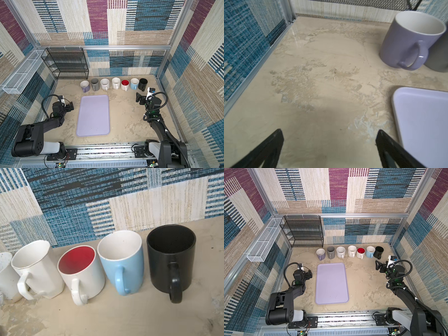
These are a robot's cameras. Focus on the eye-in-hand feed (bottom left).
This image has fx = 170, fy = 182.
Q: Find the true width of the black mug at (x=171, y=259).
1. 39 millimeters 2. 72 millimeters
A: 2
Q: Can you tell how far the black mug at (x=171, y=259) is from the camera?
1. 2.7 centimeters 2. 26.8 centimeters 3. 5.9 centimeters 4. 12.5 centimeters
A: 2
